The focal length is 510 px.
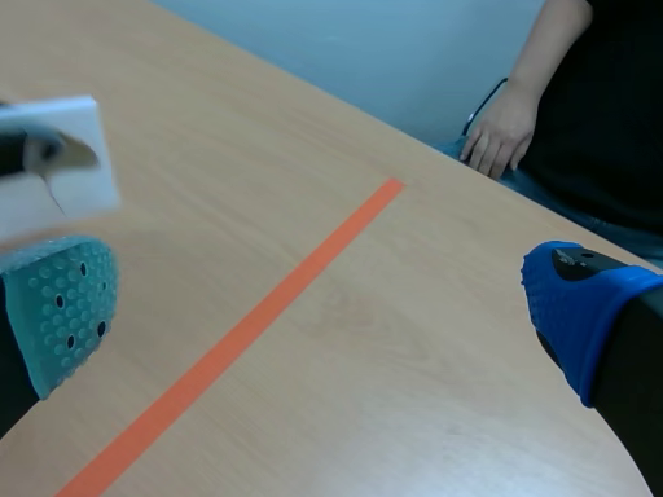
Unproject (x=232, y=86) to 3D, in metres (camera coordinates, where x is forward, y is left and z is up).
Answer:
(0.642, 0.123, 0.203)

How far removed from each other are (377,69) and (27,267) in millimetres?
1080

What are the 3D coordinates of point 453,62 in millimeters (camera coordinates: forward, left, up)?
(1044, -257, 390)

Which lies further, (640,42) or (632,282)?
(640,42)

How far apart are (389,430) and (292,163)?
12.10 inches

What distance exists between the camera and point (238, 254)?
45.7 centimetres

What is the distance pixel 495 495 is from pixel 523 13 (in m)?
0.898

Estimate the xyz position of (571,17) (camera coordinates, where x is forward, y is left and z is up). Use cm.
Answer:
(70.4, -34.8, 33.6)

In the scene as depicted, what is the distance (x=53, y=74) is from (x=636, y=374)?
2.186 ft

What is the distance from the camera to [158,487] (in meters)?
0.317

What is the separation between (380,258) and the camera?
0.485m

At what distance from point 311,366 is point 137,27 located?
0.557 meters

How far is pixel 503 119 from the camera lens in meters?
0.775

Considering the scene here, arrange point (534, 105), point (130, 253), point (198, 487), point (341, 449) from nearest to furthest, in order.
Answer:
1. point (198, 487)
2. point (341, 449)
3. point (130, 253)
4. point (534, 105)

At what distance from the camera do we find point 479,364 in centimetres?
42.2

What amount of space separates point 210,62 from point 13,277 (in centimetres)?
64.3

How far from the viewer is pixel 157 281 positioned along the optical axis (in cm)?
42.2

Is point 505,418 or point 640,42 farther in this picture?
point 640,42

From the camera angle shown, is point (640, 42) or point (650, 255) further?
point (650, 255)

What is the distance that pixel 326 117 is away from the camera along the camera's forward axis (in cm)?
63.5

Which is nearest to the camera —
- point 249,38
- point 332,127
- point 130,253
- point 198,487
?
point 198,487

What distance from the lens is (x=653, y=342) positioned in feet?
0.255

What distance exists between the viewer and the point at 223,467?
0.331m
